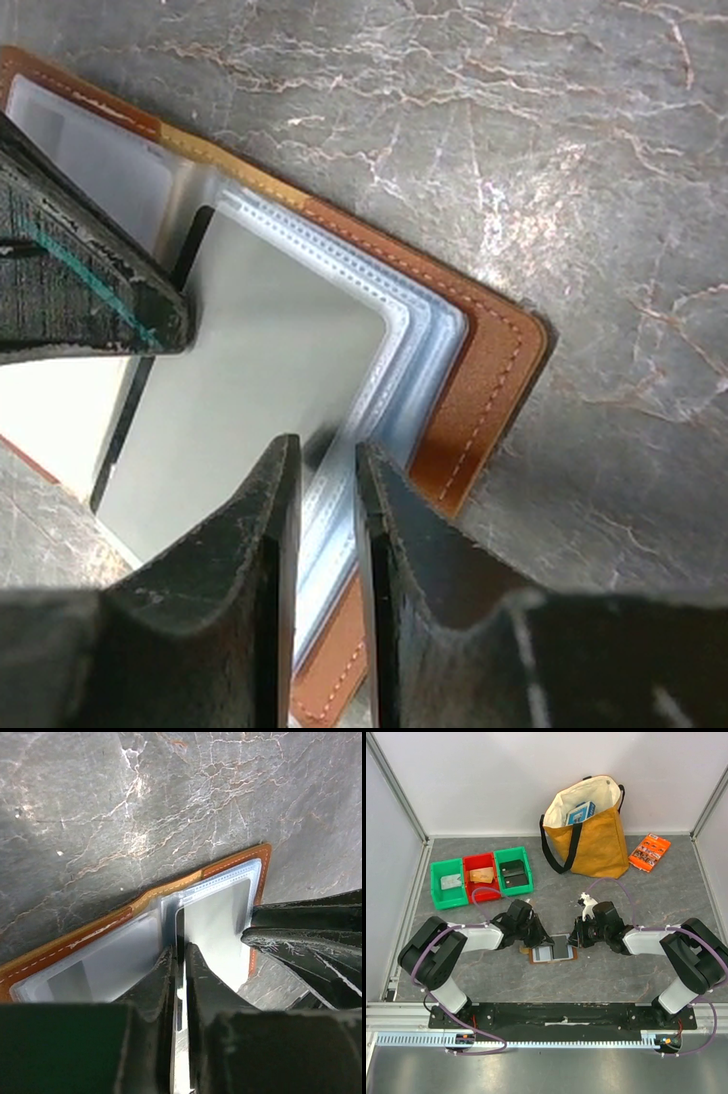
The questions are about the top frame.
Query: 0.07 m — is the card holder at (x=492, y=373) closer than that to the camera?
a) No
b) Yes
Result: a) No
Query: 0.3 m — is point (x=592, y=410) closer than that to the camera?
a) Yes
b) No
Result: a) Yes
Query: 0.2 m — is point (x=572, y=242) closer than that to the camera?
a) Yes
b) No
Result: a) Yes
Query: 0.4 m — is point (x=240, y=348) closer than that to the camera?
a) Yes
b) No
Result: a) Yes
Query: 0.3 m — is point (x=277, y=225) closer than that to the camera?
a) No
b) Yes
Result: b) Yes
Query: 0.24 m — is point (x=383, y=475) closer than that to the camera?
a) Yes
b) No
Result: a) Yes
